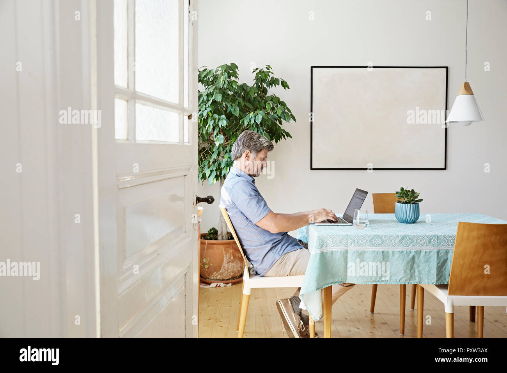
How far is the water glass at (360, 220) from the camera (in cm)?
228.1
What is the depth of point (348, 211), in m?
2.566
